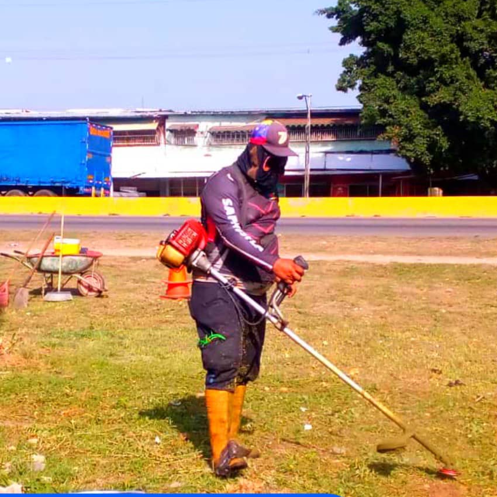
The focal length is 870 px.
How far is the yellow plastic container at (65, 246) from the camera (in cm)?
1160.2
